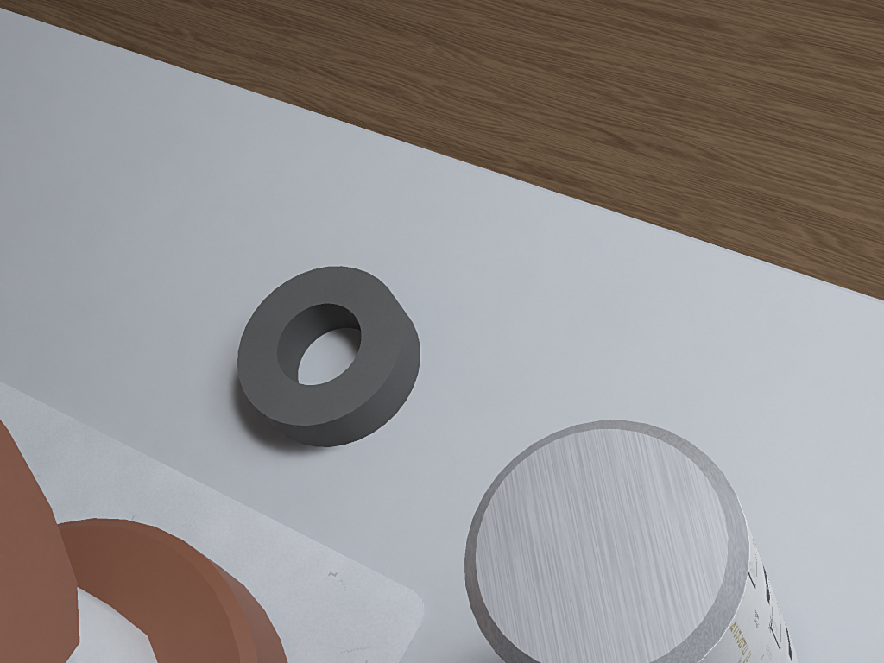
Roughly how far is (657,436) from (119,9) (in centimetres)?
137.7

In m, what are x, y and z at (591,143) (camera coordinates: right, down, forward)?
(0.137, -0.172, 1.295)

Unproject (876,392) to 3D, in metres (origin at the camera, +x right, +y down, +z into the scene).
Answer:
(0.136, 0.019, 0.443)

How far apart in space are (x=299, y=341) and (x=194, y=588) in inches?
4.18

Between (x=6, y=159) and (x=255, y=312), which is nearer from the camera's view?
(x=255, y=312)

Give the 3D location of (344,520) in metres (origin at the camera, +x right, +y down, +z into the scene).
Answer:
(-0.033, 0.065, 0.481)

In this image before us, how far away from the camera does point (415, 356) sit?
49.7 centimetres

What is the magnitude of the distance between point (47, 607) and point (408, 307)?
0.686 feet

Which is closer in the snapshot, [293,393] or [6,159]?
[293,393]

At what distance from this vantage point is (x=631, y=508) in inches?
12.61

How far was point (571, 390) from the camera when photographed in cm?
47.7

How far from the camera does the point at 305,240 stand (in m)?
0.543

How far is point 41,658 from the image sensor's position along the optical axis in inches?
12.47

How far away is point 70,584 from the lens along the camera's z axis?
0.357 metres

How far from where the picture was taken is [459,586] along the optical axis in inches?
18.00

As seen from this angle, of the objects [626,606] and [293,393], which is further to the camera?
[293,393]

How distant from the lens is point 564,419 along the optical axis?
473 mm

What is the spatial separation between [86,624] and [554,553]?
154 mm

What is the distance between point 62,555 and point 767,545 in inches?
8.22

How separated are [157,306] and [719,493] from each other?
29.5 centimetres

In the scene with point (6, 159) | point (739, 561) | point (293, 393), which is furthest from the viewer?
point (6, 159)

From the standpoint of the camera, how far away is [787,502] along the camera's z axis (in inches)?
17.16

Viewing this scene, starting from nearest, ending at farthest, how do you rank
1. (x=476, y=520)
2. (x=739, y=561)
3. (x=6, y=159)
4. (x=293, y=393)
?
(x=739, y=561) < (x=476, y=520) < (x=293, y=393) < (x=6, y=159)
